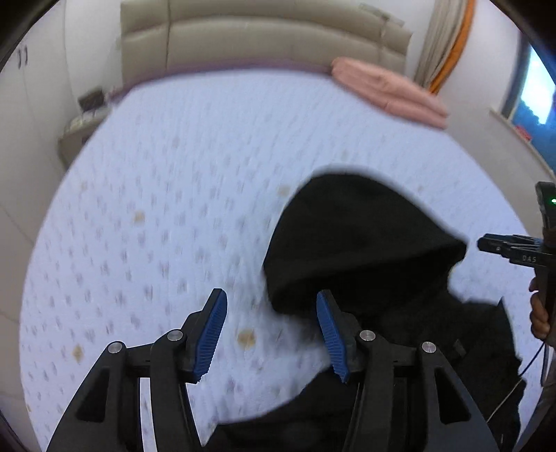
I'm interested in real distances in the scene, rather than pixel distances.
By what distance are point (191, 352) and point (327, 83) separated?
46.11 inches

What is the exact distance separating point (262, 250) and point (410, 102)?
3.188 ft

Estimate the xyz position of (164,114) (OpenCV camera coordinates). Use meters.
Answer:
(-0.310, -0.347, 0.479)

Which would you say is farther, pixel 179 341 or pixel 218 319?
pixel 218 319

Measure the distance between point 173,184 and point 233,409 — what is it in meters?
0.321

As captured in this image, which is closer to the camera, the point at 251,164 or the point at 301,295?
the point at 301,295

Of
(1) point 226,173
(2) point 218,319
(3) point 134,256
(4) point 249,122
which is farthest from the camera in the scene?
(4) point 249,122

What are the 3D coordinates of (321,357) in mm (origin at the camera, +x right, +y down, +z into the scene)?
(49, 125, 193)

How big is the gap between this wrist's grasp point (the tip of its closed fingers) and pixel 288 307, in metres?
0.076

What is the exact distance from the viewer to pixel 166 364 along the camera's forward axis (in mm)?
58

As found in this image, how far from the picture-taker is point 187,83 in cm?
67.9

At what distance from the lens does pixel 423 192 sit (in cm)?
39.2

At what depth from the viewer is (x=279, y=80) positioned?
2.505 feet

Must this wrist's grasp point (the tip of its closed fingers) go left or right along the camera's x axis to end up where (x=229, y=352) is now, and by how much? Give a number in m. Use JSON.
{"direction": "left", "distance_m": 0.044}

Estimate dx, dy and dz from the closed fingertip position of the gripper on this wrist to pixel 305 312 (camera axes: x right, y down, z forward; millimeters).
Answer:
(31, 40, 71)

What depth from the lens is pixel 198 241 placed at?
25.8 cm

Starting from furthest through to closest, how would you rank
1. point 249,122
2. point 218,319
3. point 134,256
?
point 249,122 → point 134,256 → point 218,319

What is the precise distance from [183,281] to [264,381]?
0.140 metres

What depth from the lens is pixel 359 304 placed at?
0.631 feet

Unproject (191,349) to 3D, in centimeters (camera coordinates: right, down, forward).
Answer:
(-3.1, 4.3, 7.0)

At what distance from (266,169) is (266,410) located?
345 mm

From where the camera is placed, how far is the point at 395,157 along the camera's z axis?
18.20 inches

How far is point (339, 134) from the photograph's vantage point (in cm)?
48.4

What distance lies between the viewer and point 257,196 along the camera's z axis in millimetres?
315

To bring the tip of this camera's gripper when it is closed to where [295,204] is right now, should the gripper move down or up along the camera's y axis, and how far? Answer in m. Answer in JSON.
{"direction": "up", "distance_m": 0.072}

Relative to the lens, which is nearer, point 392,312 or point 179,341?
point 179,341
